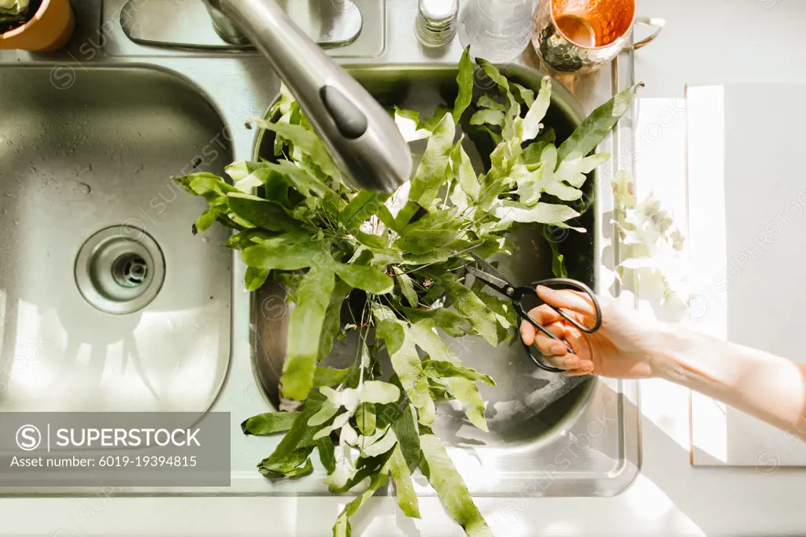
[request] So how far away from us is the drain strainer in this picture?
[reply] about 30.8 inches
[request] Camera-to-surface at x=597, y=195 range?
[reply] about 25.8 inches
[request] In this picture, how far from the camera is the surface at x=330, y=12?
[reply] about 25.9 inches
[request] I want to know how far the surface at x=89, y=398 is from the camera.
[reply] about 29.2 inches
